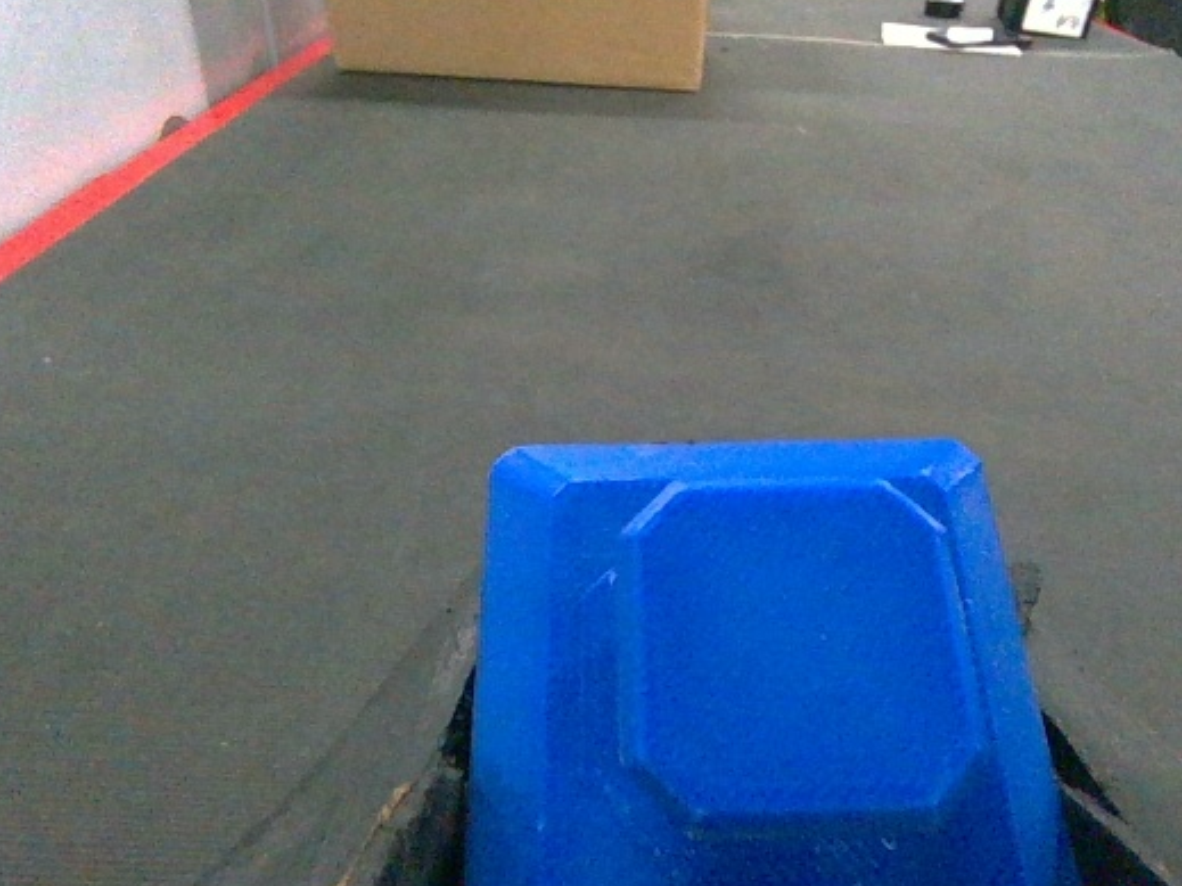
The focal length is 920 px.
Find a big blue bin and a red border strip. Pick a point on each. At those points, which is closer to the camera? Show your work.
Big blue bin: at (757, 698), depth ≈ 6.5 cm
Red border strip: at (99, 194), depth ≈ 81.6 cm
Compare the depths: 6.5 < 81.6
Closer: big blue bin
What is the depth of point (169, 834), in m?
0.31
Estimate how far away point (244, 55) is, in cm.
111.8
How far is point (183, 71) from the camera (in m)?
0.98
